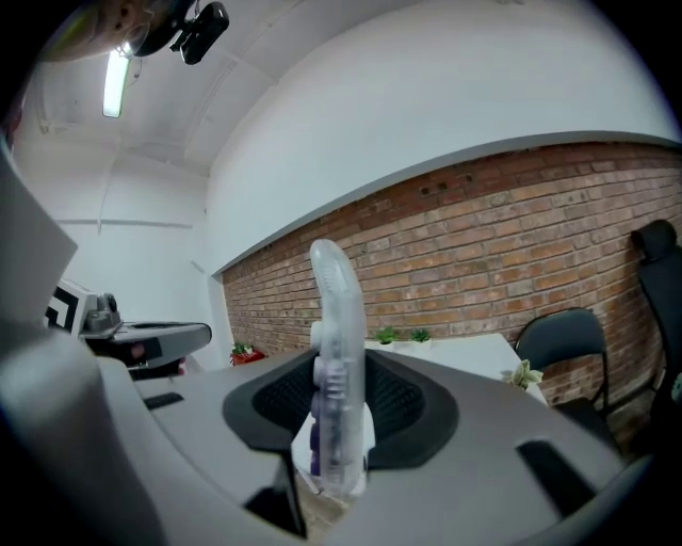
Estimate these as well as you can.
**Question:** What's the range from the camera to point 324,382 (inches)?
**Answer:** 3.5in.

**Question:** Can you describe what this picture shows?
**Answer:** A wide-angle view from a gripper shows a translucent finger-like piece in front of a grey surface, with a brick wall, dark chairs, a white table and small green plants in the background.

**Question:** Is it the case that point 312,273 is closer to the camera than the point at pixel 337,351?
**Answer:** No.

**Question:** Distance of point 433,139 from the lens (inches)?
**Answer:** 16.8in.

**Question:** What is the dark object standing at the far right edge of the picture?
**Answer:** It is a black office chair with a headrest.

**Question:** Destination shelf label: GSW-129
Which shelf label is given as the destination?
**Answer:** GSW-129

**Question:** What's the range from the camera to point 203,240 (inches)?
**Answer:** 68.2in.

